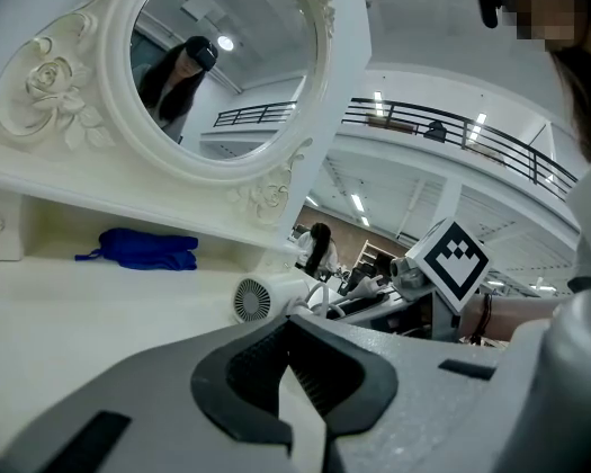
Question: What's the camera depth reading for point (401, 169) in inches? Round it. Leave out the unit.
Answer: 91

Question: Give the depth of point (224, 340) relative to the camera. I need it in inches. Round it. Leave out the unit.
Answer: 3

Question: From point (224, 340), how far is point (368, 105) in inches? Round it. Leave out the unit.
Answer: 153

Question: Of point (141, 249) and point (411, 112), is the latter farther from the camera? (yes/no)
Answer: Yes.

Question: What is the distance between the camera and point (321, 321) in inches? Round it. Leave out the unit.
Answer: 4

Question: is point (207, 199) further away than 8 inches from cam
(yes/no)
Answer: Yes.

